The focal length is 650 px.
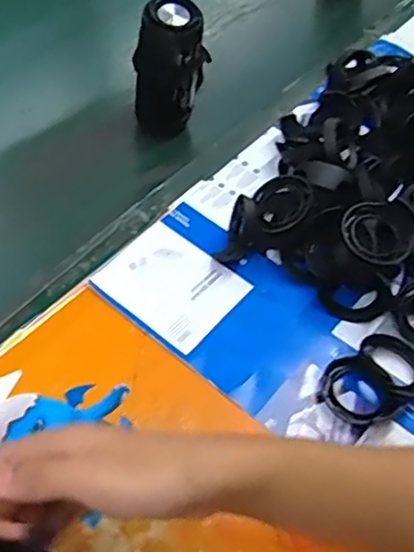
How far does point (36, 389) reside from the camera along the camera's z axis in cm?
53.8

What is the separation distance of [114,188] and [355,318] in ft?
1.64

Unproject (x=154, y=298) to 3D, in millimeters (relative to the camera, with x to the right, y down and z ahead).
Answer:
(-51, 21, 600)

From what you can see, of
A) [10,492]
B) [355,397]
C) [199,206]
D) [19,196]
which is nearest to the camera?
[10,492]

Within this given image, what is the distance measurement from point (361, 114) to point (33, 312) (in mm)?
427

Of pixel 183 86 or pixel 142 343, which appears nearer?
pixel 142 343

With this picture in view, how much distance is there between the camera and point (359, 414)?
0.55 m

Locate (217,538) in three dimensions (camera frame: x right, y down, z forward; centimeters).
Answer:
(0.6, 19.0, 47.7)

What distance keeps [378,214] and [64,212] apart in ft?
1.80

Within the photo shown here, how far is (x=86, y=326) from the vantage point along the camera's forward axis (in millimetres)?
580

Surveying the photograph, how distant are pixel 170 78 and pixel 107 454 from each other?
1.491 ft

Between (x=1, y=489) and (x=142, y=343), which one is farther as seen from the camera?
(x=142, y=343)

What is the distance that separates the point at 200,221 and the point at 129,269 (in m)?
0.10

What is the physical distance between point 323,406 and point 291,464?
154 millimetres

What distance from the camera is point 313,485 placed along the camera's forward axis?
40.1 cm

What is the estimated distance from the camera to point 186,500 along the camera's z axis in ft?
1.22

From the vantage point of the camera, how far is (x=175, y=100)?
0.72 metres

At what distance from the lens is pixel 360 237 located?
0.59m

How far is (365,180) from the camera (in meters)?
0.64

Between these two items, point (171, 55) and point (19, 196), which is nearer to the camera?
point (171, 55)

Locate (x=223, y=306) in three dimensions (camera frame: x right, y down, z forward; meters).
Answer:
(0.013, 0.028, 0.604)

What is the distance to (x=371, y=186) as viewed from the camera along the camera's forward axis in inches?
25.13

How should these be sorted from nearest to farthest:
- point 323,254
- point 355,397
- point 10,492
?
point 10,492
point 355,397
point 323,254
